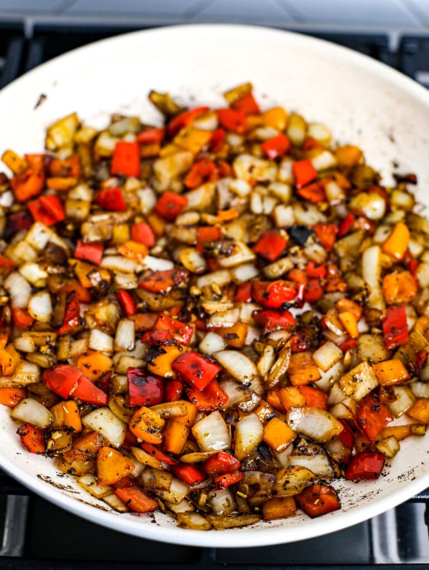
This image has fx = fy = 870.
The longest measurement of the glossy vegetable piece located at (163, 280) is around 3 centimetres.
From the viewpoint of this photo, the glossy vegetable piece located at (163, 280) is 53 centimetres away.
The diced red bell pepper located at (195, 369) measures 2 centimetres across.
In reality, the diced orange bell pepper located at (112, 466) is 2 centimetres wide.
